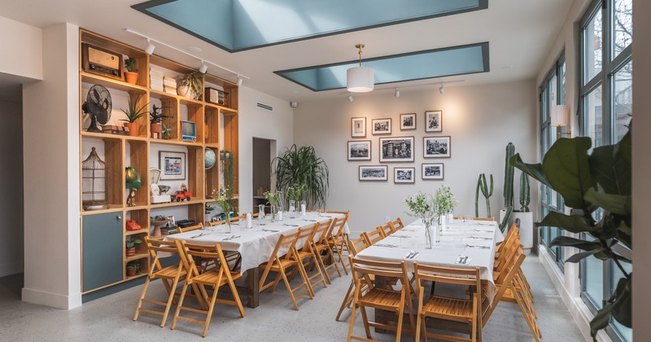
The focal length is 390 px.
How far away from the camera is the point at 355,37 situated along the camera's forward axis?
4711mm

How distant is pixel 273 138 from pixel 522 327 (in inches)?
230

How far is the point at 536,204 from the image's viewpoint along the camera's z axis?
689 cm

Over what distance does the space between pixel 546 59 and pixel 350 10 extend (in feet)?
10.6

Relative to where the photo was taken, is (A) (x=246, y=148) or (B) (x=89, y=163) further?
(A) (x=246, y=148)

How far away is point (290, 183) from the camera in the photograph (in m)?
8.26

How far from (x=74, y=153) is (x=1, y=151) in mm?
2406

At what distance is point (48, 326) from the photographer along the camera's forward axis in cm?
375

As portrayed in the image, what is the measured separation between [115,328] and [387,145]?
5.79 m

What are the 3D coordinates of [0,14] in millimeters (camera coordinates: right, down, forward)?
(-3309, -1595, 3979)

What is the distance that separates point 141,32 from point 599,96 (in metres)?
4.74

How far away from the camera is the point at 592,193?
4.10 feet

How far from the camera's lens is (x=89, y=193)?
4.68 m

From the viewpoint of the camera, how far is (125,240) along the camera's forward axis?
4.97 m

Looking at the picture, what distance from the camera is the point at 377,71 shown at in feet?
23.2

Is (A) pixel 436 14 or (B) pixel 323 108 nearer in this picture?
(A) pixel 436 14

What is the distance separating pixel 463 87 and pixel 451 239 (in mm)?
4346

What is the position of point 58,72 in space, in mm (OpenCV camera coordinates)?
(-2954, -1087, 4332)

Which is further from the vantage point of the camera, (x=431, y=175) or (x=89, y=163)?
(x=431, y=175)

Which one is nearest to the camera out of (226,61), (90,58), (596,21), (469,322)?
(469,322)

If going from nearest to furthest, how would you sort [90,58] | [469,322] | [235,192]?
[469,322] → [90,58] → [235,192]

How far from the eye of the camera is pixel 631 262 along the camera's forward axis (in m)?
1.39

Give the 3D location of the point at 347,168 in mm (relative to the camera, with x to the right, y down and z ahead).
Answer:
(481, -61, 8398)
